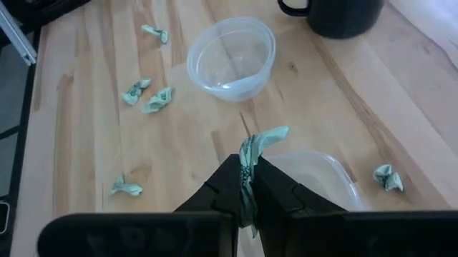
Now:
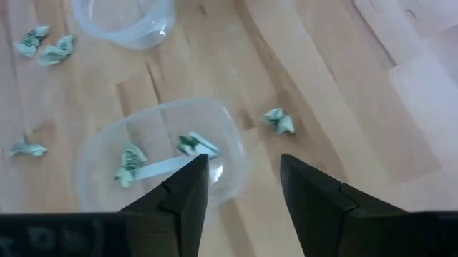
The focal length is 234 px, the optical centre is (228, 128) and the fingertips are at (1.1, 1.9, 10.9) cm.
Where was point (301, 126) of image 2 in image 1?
[409, 184]
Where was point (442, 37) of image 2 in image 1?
out of view
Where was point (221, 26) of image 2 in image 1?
[313, 82]
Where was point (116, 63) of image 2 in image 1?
[211, 112]
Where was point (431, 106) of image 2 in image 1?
out of view
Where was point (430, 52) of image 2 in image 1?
out of view
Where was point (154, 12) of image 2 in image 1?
[257, 76]
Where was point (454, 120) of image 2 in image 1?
out of view
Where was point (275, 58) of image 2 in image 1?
[372, 114]
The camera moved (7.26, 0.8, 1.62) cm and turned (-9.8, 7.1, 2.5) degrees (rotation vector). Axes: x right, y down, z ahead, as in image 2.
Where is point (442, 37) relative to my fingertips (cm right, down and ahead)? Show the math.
Match in image 1: out of view, so can't triangulate
Depth ≈ 21.4 cm
Right of the camera ≈ 19.9 cm
Down from the camera ≈ -8.5 cm
From the fingertips = (right, down, depth) - fingertips = (19.9, -8.5, 21.4) - (1.1, 1.9, 10.9) = (18.8, -10.4, 10.5) cm
Is that point where the fingertips would close? no
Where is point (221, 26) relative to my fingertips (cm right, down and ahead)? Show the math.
Match in image 1: (313, 82)
Lens distortion: small
Without the rotation = (313, 82) rotated by (9.8, -7.1, -2.5) degrees = (282, 38)
Disparity in x = 282 - 221 = 61 px
Pixels from centre = 282 - 228 = 54 px
Depth = (focal length × move right - pixels from centre × move ahead) / disparity = (234 × 7.26 - 54 × 1.62) / 61 = (1698.84 - 87.48) / 61 = 1611.36 / 61 = 26.4 cm
Right of the camera ≈ -0.7 cm
Down from the camera ≈ -11.7 cm
From the fingertips = (right, down, depth) - fingertips = (-0.7, -11.7, 26.4) - (1.1, 1.9, 10.9) = (-1.8, -13.6, 15.5) cm
Is that point where the fingertips would close? no
